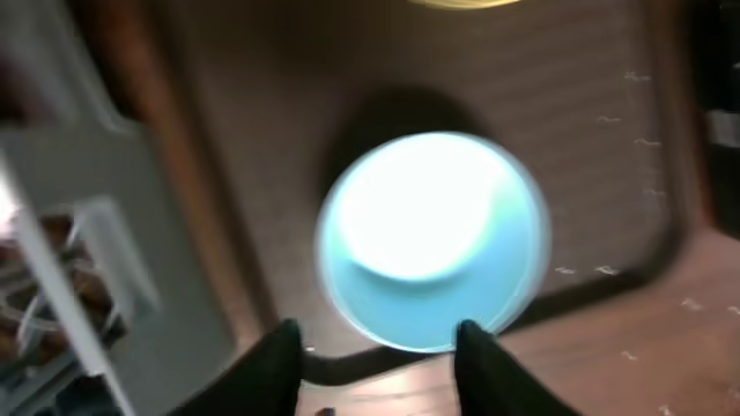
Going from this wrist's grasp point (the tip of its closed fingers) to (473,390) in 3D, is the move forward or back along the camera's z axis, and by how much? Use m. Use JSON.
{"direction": "back", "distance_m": 0.019}

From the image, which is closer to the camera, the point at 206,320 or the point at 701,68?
the point at 206,320

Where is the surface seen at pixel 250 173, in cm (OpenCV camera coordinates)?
(-7.3, -2.1, 22.3)

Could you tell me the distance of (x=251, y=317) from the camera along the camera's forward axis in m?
0.24

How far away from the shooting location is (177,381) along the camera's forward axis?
17.3 centimetres

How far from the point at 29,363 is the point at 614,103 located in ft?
1.28

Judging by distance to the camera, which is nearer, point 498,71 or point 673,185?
point 498,71

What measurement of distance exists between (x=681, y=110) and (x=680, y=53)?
3.5cm

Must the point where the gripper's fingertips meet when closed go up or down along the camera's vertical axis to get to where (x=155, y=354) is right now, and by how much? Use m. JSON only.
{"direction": "down", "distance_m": 0.031}

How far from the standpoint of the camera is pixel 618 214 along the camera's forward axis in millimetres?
251

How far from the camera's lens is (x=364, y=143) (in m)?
0.23

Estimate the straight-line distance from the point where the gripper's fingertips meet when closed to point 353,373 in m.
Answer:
0.18

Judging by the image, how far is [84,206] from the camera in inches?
6.08

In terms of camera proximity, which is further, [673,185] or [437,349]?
[673,185]

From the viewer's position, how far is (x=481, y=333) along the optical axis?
8.2 cm

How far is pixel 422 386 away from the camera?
0.854ft

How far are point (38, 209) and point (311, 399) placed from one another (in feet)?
0.64

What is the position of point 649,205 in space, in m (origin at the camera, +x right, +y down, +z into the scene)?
(0.187, -0.002, 0.252)

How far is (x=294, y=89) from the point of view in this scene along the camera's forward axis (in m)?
0.22

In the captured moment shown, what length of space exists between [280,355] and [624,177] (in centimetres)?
25.8

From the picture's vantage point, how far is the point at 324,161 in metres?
0.23

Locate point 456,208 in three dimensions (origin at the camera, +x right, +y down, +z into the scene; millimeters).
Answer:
(53, 0, 239)

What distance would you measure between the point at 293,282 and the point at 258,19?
156 mm

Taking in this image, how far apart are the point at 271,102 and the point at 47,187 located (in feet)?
0.38

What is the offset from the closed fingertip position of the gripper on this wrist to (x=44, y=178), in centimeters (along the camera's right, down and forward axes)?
(-11.9, -4.5, 4.0)
